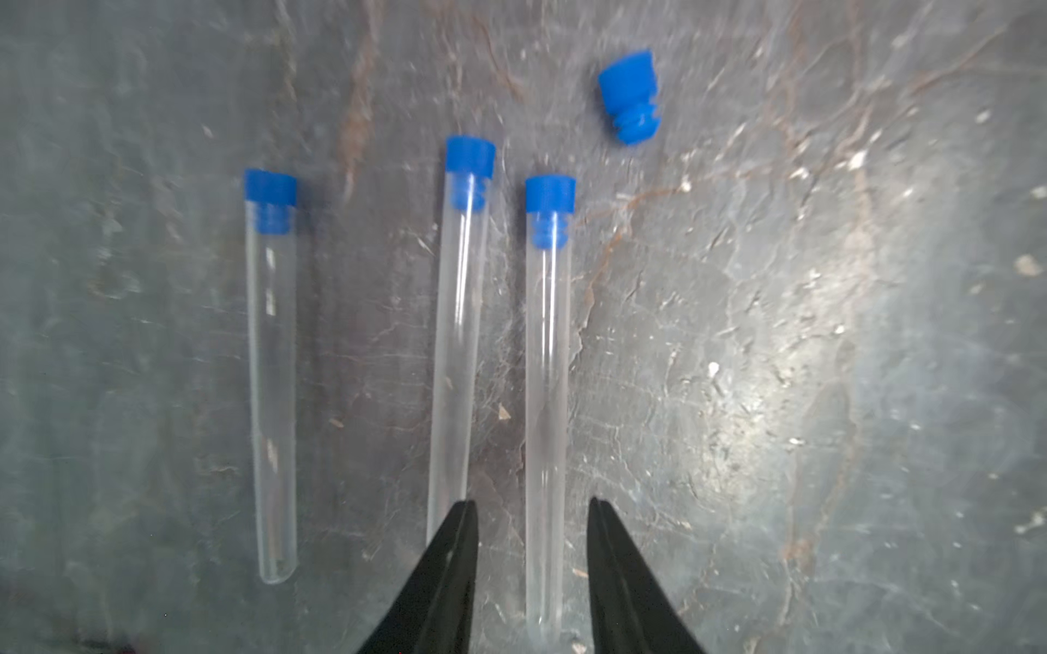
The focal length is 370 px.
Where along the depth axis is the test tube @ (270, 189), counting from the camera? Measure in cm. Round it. 13 cm
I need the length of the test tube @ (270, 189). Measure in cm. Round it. 17 cm
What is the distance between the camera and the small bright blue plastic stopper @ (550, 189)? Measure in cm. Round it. 11 cm
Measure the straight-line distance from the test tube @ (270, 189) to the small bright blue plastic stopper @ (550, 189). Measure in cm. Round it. 10 cm
